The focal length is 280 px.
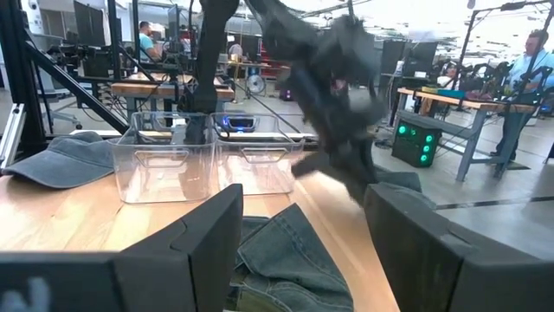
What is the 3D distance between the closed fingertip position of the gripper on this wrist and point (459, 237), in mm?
54

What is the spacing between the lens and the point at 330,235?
1.414ft

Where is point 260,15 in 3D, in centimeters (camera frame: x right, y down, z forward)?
(-2.4, -21.7, 43.0)

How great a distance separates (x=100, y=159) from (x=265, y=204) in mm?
352

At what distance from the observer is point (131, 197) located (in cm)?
45.7

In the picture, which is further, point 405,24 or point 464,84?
point 405,24

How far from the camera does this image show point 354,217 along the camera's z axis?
1.605 feet

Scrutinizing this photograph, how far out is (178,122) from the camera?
0.60 metres

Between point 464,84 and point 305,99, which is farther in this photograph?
point 464,84

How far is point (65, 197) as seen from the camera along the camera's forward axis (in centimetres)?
45.5

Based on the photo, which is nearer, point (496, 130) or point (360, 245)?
point (360, 245)

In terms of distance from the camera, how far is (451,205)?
2.54 meters

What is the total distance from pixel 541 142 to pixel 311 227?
5.77 metres

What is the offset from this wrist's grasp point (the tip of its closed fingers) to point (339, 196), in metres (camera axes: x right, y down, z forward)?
(0.116, 0.059, 0.451)

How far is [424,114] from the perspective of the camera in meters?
3.77

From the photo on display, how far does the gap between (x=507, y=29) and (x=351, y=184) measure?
175.73 inches

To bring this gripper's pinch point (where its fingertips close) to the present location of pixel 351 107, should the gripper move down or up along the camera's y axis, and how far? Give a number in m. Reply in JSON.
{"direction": "up", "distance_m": 0.084}

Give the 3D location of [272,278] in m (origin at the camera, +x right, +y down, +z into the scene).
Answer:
(-0.004, 0.139, 0.322)

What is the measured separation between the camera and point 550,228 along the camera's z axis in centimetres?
232.3

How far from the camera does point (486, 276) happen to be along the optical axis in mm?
53

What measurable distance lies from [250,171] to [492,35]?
450.7cm

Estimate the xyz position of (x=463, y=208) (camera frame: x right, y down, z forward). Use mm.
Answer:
(1698, 464, 2524)

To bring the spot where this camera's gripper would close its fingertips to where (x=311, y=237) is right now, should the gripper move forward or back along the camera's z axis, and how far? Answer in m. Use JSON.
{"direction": "forward", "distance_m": 0.245}

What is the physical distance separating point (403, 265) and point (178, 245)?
0.202 ft

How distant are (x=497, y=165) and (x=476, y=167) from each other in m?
0.22

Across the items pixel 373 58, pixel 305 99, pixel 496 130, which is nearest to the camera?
pixel 373 58

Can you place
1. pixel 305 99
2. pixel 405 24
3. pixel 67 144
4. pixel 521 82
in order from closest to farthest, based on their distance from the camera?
pixel 305 99
pixel 67 144
pixel 521 82
pixel 405 24
